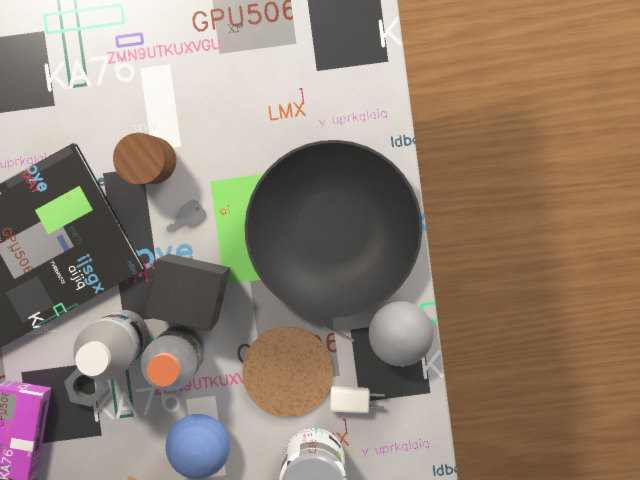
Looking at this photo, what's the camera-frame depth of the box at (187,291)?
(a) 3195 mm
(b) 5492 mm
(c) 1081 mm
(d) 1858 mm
c
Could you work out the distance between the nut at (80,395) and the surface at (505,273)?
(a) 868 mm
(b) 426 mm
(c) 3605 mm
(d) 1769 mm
a
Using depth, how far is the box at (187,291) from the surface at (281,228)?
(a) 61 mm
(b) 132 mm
b
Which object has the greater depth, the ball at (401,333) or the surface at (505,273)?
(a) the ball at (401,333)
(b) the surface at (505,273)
b
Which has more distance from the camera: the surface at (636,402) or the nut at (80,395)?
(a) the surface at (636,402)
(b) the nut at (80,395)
a
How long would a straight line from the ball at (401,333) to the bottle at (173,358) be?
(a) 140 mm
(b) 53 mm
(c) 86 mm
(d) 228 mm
d
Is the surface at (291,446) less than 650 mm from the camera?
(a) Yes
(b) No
b
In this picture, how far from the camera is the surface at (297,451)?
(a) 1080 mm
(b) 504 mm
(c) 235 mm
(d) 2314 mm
a
